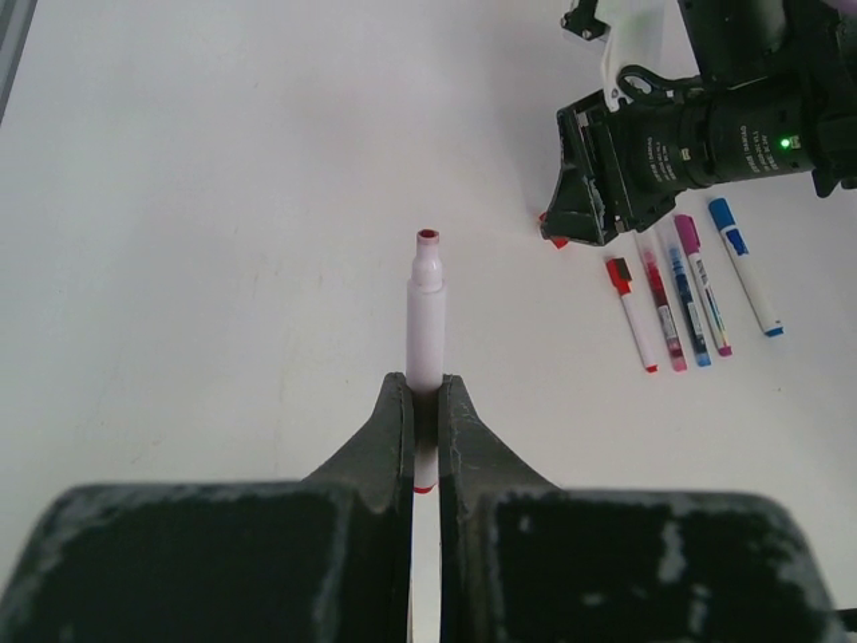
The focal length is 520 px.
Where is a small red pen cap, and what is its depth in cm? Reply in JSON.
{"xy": [617, 267], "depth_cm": 45.9}
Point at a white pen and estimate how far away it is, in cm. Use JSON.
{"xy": [426, 287], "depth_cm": 11.2}
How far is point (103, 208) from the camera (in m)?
0.394
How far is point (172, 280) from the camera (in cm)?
38.7
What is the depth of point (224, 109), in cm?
44.3
